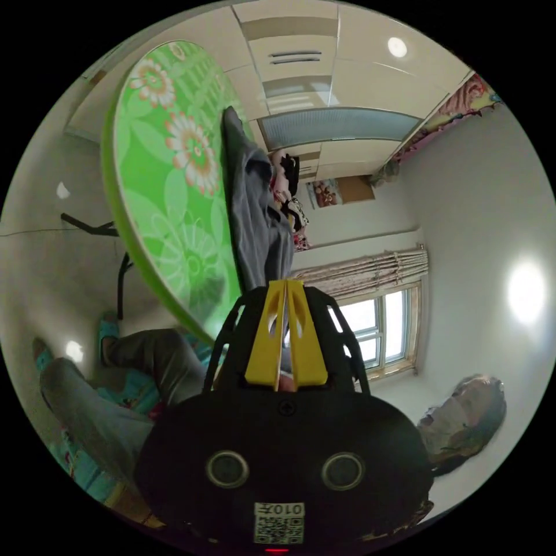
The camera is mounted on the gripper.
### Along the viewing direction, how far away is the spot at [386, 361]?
3.14 metres

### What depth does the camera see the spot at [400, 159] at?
1.55 metres

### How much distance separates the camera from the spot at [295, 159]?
1.45 metres

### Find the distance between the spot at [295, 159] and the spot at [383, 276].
2.19 metres

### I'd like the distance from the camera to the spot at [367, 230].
2.56 metres

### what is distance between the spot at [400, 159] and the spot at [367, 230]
1.36 metres

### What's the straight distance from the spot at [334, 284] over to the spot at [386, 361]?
2.55 metres

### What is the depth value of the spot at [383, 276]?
2.40 metres

